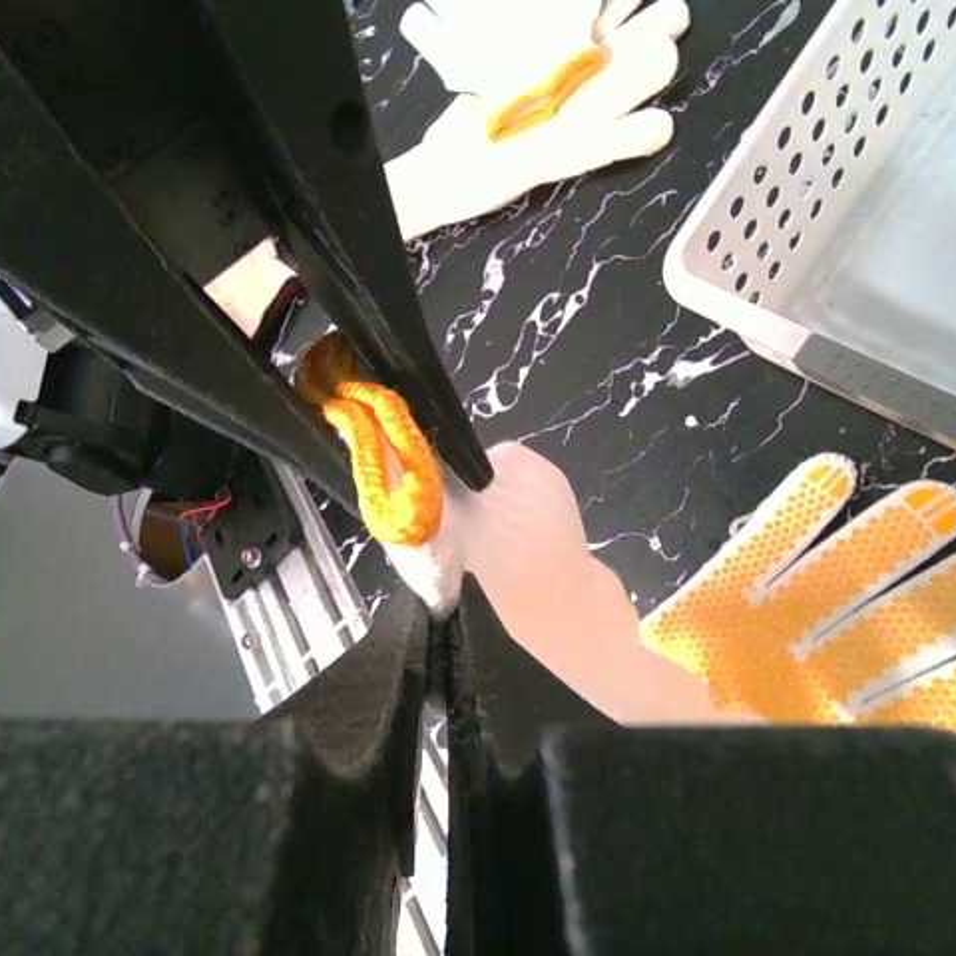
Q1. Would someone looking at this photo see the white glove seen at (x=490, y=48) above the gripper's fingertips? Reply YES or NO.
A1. YES

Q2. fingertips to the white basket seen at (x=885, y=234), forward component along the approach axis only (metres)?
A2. 0.207m

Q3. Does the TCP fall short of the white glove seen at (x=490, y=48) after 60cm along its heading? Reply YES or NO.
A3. NO

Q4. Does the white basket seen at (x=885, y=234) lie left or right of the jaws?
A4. right

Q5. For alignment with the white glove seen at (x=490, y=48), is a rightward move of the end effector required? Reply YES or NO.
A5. YES

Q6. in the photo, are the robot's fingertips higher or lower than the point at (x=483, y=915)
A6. higher

